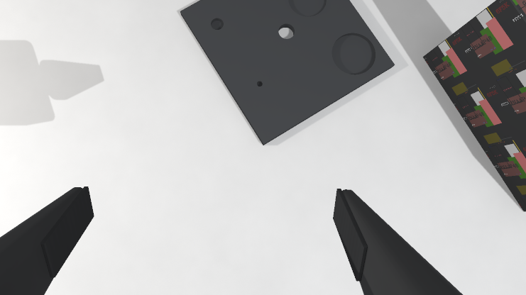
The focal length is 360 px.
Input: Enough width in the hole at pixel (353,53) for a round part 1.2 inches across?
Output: Yes.
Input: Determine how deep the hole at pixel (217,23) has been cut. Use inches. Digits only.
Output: 0.2
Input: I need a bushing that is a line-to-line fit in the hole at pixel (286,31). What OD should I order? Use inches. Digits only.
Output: 0.7
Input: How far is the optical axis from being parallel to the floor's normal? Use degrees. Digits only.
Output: 10
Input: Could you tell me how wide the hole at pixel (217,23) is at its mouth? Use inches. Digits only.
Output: 0.5
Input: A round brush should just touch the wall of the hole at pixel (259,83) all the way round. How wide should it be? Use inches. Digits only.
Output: 0.2
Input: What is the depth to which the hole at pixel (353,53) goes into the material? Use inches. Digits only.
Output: 0.2
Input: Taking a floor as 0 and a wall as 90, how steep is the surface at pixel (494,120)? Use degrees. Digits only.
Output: 90
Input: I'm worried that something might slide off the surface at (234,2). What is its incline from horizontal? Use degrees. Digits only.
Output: 0
